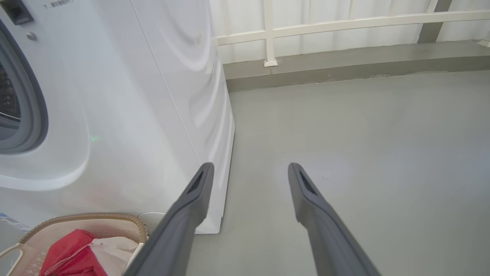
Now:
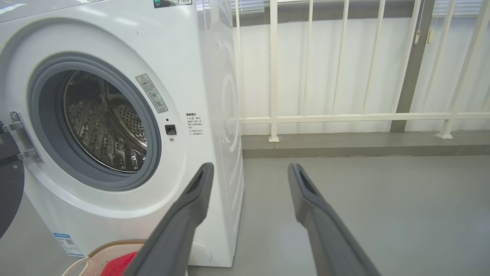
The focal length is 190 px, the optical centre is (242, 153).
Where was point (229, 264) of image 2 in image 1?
[215, 230]
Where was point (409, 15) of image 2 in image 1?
out of view
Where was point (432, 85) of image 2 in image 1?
out of view
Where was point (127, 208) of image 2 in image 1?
[46, 176]
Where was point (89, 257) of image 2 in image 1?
[22, 244]
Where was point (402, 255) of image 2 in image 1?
[445, 202]
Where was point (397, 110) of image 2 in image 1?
[435, 8]
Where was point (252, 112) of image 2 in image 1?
[238, 25]
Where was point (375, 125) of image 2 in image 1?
[401, 34]
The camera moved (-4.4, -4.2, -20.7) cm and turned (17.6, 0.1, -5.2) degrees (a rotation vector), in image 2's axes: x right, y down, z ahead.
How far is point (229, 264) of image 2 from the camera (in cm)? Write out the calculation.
In image 1: (215, 230)
Lens distortion: small
With the camera's turn undone = (215, 230) rotated by (-17.6, -0.1, 5.2) degrees = (198, 307)
Disparity in y = 307 - 264 = 43 px
Pixels from centre = 307 - 153 = 154 px
Depth = (focal length · move down - pixels from centre · move ahead) / disparity = (190 · (-4.2) - 154 · (-20.7)) / 43 = (-798 - (-3187.8)) / 43 = 2389.8 / 43 = 55.6 cm
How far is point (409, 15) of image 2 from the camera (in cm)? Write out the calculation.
In image 1: out of view, so can't triangulate
Estimated depth ≈ 101.9 cm
